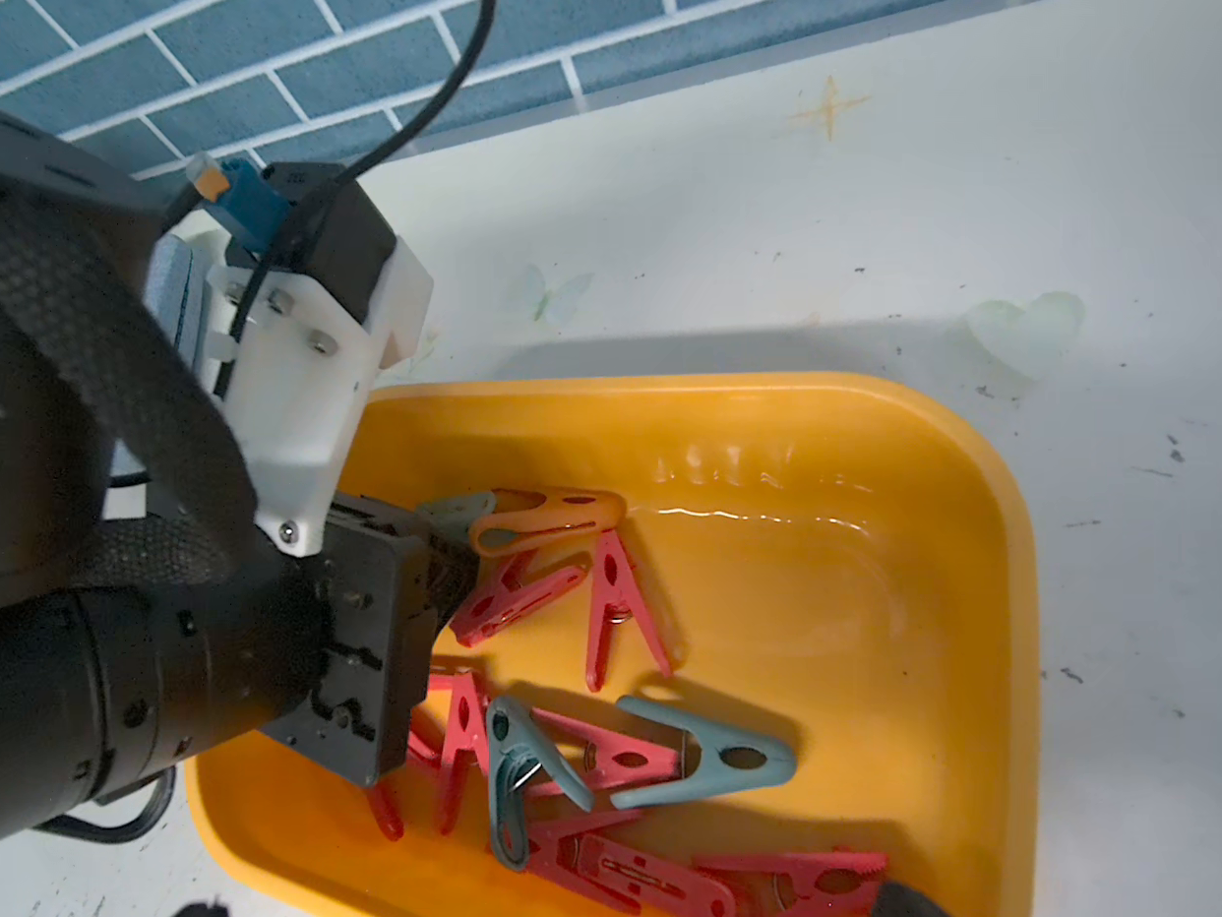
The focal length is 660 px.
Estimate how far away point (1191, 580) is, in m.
0.196
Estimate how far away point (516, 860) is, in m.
0.231
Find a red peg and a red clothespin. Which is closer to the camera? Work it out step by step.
Red peg: at (613, 865), depth: about 21.9 cm
Red clothespin: at (823, 906), depth: about 19.4 cm
Depths: 19.4 < 21.9
Closer to the camera: red clothespin
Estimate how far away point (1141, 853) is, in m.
0.180
